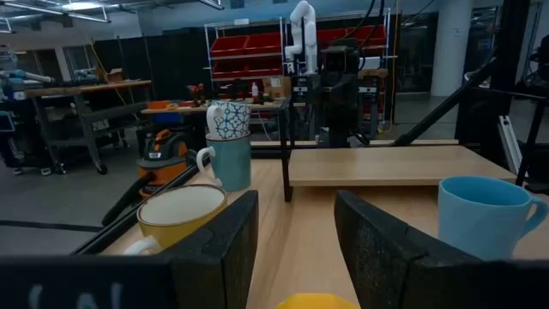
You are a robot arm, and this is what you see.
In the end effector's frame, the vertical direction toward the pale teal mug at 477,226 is down.
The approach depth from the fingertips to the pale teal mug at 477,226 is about 169 mm.
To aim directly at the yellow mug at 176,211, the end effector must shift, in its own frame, down.
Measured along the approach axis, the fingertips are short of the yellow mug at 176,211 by 155 mm.
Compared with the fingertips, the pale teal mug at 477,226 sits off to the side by 215 mm to the right.
